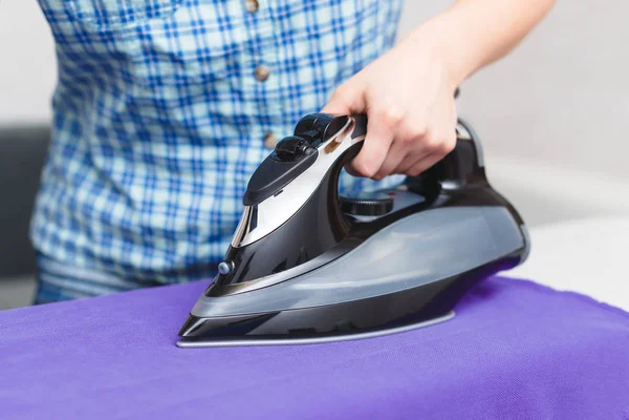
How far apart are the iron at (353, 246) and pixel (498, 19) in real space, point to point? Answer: 26.7 cm
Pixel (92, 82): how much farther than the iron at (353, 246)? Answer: 17.5 cm
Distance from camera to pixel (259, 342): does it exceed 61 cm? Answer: yes
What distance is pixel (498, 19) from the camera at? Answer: 101.3 cm
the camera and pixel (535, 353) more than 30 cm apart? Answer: yes
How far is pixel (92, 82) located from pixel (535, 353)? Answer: 49.2 cm
